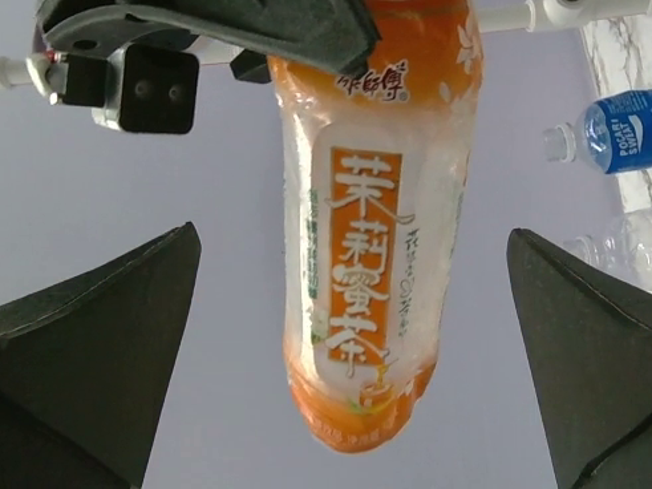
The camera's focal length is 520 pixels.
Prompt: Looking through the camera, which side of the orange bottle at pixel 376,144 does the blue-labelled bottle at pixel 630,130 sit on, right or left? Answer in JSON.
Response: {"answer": "right"}

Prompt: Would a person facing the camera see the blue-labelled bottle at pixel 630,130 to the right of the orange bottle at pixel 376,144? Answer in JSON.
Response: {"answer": "no"}

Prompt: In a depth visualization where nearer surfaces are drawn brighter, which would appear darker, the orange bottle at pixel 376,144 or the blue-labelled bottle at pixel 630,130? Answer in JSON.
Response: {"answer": "the blue-labelled bottle"}

